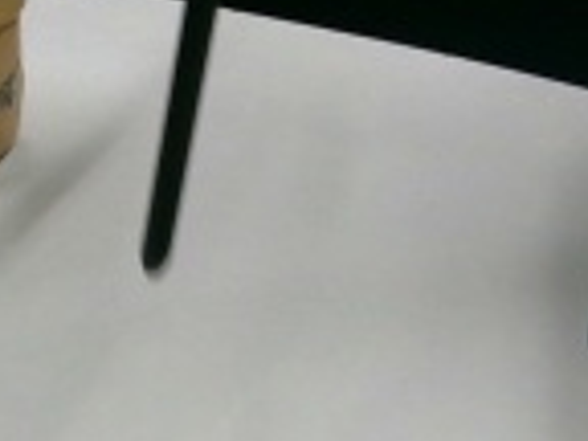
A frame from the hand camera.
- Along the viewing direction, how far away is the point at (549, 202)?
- 40.0 cm
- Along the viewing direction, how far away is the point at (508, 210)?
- 38.6 cm
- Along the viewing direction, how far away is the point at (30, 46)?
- 45.4 cm
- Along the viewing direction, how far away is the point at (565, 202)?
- 40.2 cm
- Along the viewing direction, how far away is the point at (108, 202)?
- 33.6 cm
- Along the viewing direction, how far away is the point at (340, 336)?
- 29.2 cm
